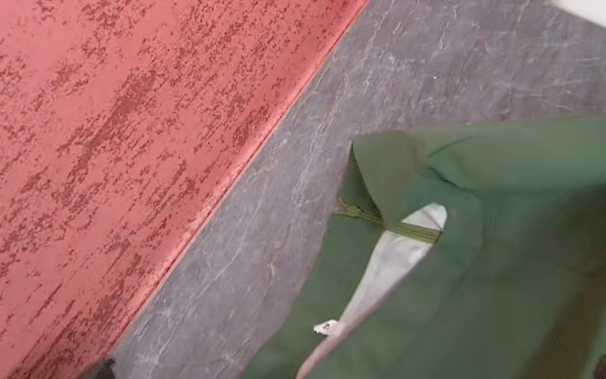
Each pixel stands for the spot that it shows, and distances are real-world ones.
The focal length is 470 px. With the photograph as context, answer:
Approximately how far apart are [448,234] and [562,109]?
0.121 meters

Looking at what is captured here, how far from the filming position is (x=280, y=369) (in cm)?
34.6

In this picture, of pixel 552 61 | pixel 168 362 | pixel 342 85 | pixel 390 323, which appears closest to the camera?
pixel 390 323

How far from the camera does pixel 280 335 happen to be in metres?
0.374

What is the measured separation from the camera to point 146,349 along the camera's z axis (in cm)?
45.6

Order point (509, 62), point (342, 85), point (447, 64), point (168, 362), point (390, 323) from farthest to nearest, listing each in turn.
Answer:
1. point (342, 85)
2. point (168, 362)
3. point (447, 64)
4. point (509, 62)
5. point (390, 323)

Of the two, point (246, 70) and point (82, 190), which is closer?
point (82, 190)

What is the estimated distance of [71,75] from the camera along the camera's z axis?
1.301 ft

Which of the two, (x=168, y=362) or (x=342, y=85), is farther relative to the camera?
(x=342, y=85)

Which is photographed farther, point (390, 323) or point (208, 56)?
point (208, 56)

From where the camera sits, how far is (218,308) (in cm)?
42.7

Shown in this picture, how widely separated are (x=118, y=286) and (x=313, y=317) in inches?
8.87

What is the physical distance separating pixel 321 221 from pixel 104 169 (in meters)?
0.197

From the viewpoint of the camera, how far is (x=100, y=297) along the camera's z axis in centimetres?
48.9

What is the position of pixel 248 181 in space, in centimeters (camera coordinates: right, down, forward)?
(-5.2, -1.1, 48.4)

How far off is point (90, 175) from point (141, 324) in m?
0.137

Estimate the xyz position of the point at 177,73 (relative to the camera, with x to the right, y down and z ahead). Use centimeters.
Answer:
(-11.4, -10.2, 44.5)

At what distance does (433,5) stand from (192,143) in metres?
0.270

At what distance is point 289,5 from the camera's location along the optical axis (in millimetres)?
487

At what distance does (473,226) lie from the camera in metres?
0.286

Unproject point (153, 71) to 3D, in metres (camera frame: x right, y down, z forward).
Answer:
(-0.132, -0.101, 0.432)

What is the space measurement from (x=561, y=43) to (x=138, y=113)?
0.363m

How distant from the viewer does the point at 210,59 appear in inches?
18.08
